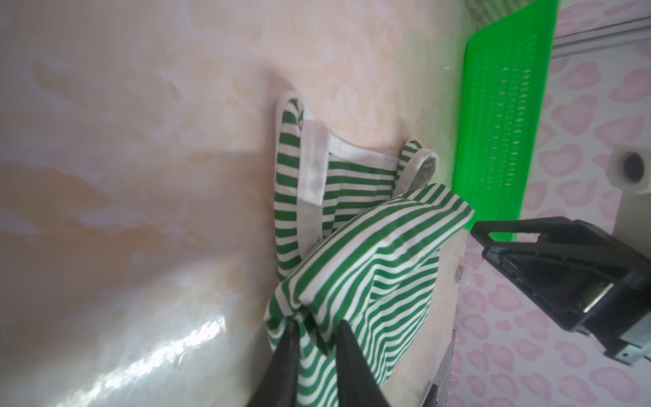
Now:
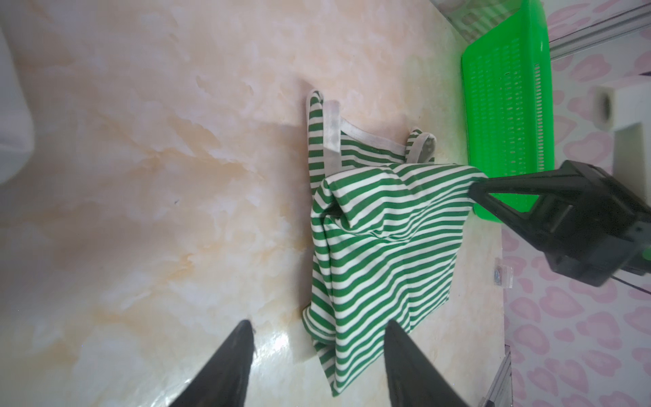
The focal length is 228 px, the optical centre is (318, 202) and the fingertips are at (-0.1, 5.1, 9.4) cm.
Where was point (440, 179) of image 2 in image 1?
[438, 232]
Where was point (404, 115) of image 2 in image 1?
[401, 118]
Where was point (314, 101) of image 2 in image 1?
[288, 119]
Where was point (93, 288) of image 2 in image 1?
out of view
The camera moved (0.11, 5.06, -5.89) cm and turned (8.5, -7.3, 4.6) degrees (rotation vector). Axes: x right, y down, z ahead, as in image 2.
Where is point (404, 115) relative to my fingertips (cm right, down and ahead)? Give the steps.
Match in image 1: (401, 118)
Lens distortion: small
Corrected for the turn = (401, 118) rotated by (-8.5, 7.3, -4.6) degrees = (425, 144)
Shift in y = 144 − 115 = 29 px
Pixels from centre = 144 − 202 = -58 px
Depth = (focal length × move down − pixels from centre × move ahead) / shift = (228 × 5.06 − (-58) × (-5.89)) / 29 = (1153.68 − 341.62) / 29 = 812.06 / 29 = 28.0 cm
Right of the camera ≈ 10.5 cm
Down from the camera ≈ -10.0 cm
Offset = (right, down, depth) − fingertips = (10.5, -10.0, 28.0) − (-0.1, 5.1, 9.4) = (10.6, -15.1, 18.6) cm
Between the fingers? no
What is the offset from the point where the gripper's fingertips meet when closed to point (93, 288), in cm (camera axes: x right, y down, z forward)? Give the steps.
Match in image 1: out of view, so can't triangulate
Estimated depth ≈ 10.6 cm
Right of the camera ≈ -10.5 cm
Down from the camera ≈ 3.7 cm
Offset = (right, down, depth) − fingertips = (-10.5, 3.7, 10.6) − (-0.1, 5.1, 9.4) = (-10.4, -1.4, 1.2) cm
Between the fingers? no
